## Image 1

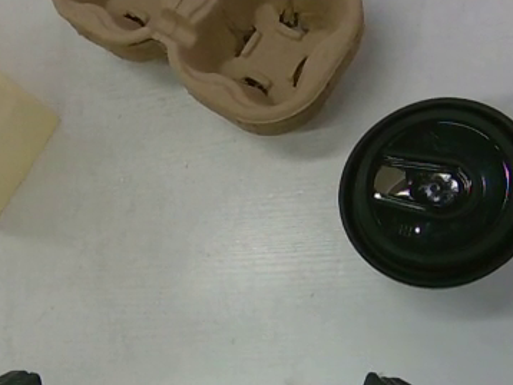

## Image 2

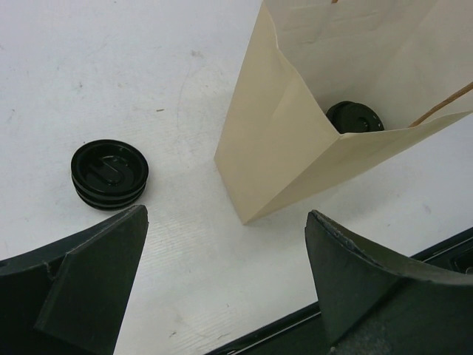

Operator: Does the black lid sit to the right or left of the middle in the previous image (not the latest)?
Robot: Right
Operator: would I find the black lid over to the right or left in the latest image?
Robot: Left
